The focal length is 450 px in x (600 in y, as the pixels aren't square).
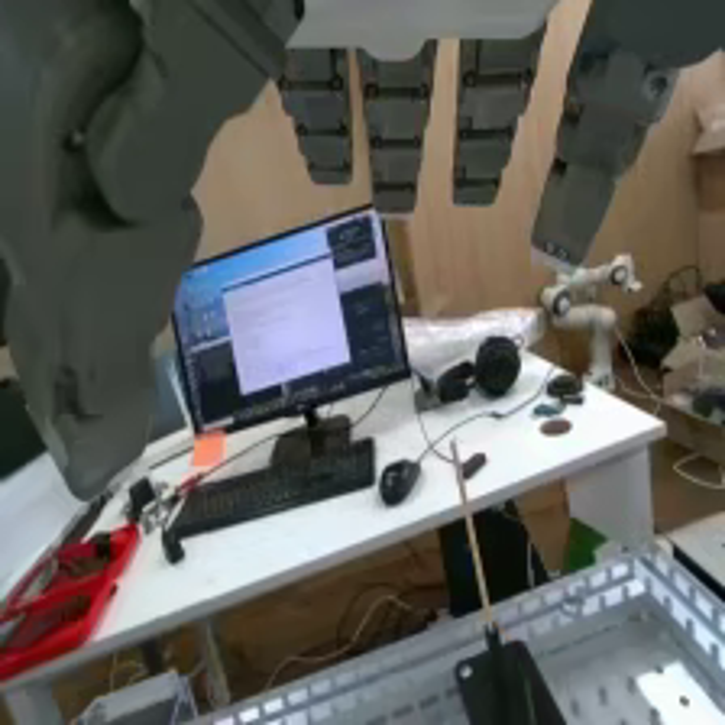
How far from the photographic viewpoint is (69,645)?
2.280ft

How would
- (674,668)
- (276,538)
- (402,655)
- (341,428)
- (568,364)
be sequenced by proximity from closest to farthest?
1. (674,668)
2. (402,655)
3. (276,538)
4. (341,428)
5. (568,364)

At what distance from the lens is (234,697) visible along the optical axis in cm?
158.7

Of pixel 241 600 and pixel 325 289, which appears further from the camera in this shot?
pixel 325 289

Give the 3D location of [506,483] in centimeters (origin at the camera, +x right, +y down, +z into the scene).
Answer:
(24.1, 16.1, 76.9)

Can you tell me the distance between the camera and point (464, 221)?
259.8cm

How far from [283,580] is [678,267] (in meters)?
3.28

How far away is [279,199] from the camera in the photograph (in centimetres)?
266.8

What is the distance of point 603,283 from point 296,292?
2.29 metres

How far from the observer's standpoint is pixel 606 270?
2619mm

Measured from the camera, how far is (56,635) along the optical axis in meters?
0.70

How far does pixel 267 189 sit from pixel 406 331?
5.936 feet

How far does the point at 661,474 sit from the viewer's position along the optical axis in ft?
6.69

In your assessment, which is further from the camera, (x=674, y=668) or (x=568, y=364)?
(x=568, y=364)

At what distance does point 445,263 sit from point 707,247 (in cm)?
185.1

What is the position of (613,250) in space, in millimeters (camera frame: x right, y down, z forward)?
(1625, -549, 2912)

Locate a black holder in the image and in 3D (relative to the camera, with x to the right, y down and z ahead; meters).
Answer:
(506, 687), at (0.120, 0.213, 0.381)

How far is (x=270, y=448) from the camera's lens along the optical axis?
1163 millimetres
